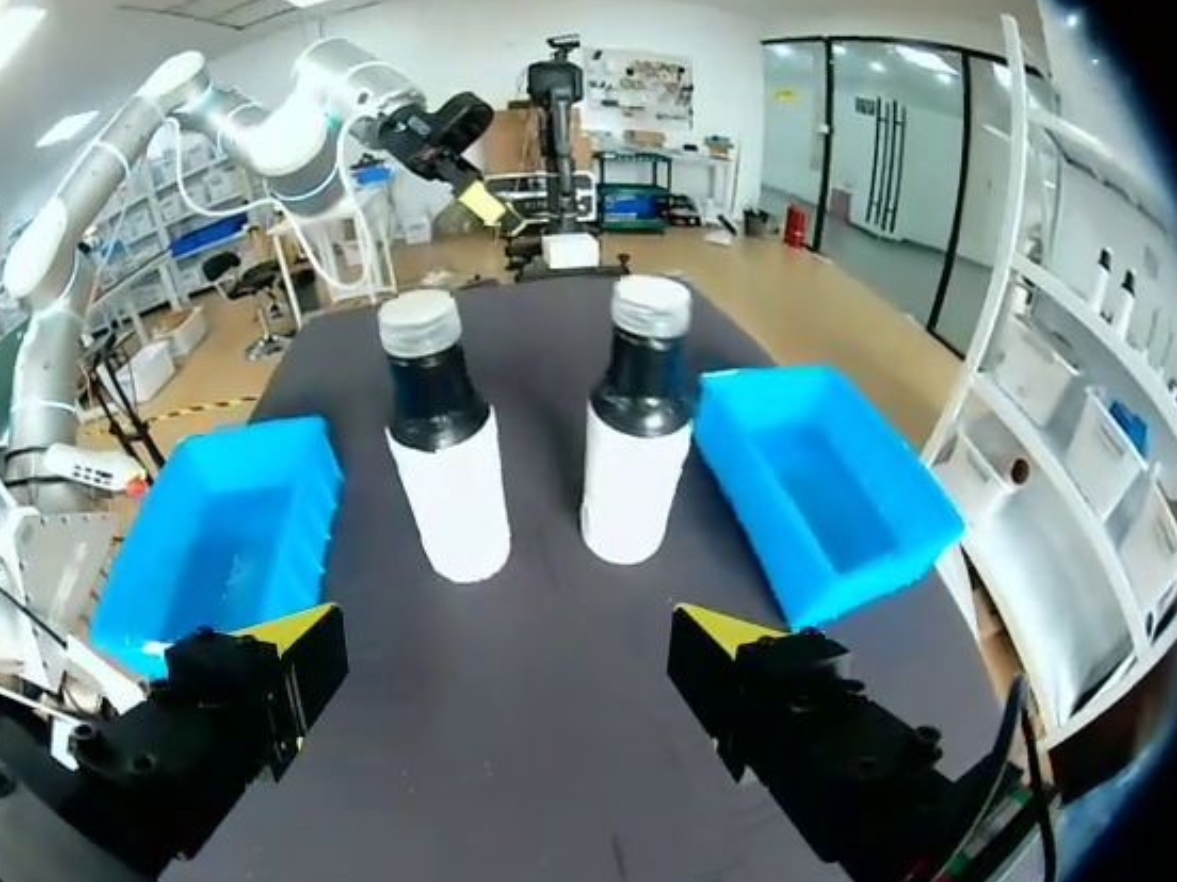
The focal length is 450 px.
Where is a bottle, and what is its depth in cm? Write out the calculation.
Position in the image: (440, 431)
Edge pixels: (390, 443), (495, 430)
Size in the image = √((495 − 390)² + (443 − 430)²) = 106 px
Real size ≈ 5.8 cm
Depth = focal length × real size / size in the image = 450 × 5.8 / 106 = 24.6 cm
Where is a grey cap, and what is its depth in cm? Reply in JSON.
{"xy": [416, 324], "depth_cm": 19.7}
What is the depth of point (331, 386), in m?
0.521
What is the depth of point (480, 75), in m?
2.953
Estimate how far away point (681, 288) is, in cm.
21.5
